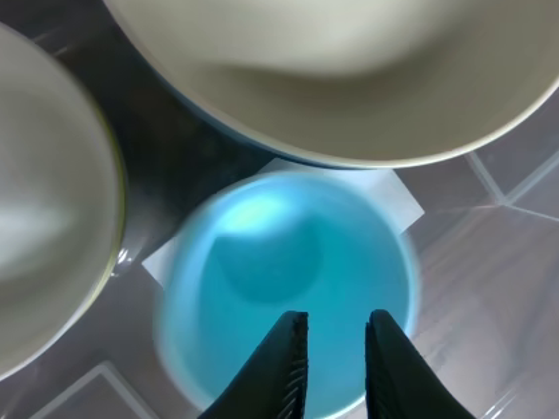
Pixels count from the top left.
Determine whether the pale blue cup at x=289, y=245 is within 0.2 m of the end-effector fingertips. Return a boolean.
true

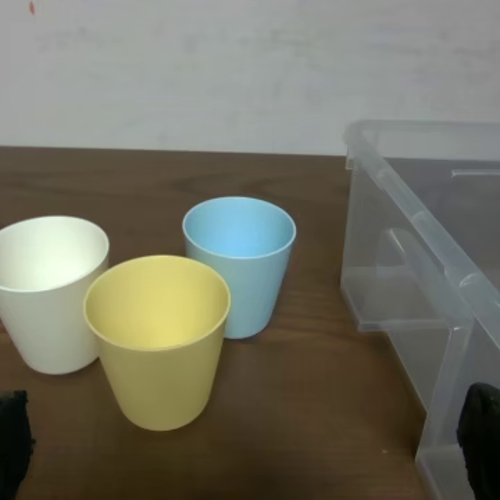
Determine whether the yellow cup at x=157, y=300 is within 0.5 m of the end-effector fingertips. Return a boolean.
true

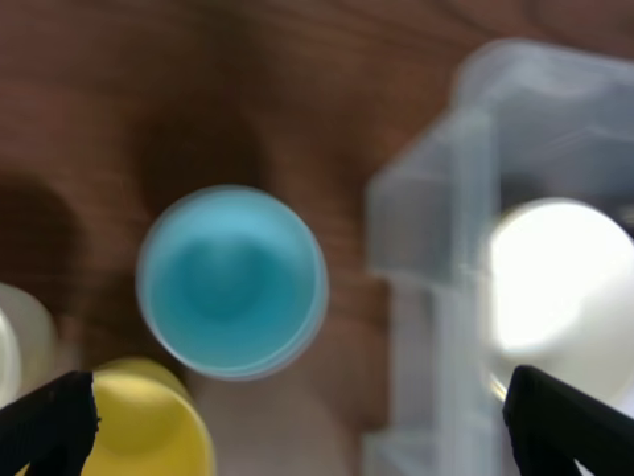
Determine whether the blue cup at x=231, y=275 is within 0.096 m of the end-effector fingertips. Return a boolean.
false

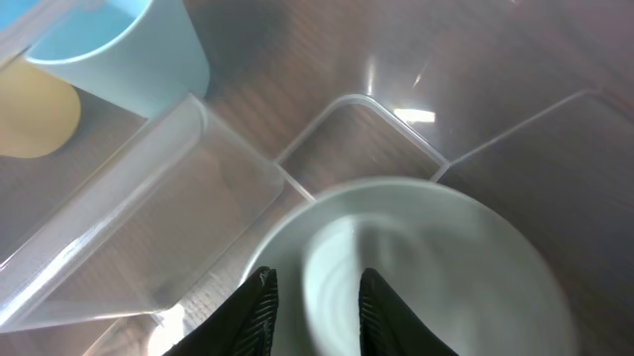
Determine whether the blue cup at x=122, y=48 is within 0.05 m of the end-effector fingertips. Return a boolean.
false

